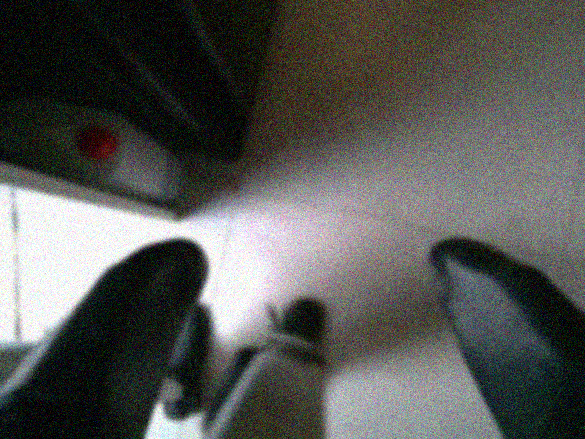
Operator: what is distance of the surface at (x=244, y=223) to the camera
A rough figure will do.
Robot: 27 inches.
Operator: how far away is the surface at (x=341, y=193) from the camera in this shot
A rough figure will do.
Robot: It's 27 inches away.
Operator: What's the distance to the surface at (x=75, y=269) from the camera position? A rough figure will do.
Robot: Roughly 28 inches.
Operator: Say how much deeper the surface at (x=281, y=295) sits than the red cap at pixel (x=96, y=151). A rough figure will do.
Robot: by 8 inches
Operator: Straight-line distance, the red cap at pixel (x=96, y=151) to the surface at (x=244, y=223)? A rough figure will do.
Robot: That's roughly 12 inches.
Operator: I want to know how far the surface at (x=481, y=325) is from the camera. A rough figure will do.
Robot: It's 3 inches away.
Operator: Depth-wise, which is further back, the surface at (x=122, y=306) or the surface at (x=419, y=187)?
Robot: That would be the surface at (x=419, y=187).
